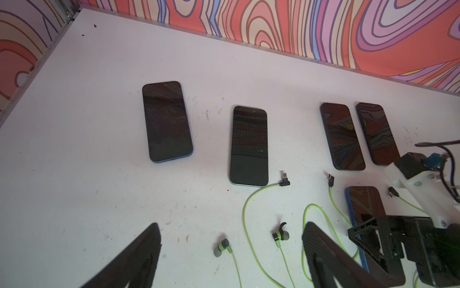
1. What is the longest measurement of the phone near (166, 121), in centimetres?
14.7 cm, roughly.
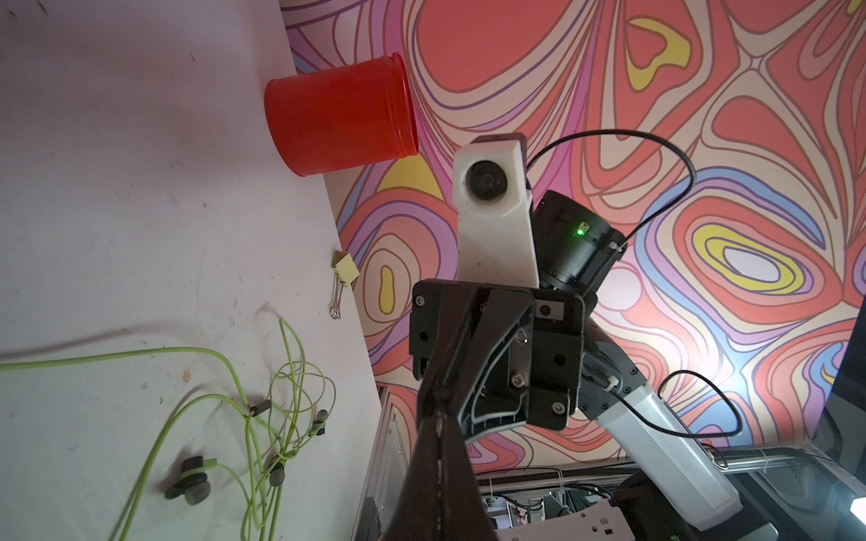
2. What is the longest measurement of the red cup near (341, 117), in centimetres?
15.7 cm, roughly.
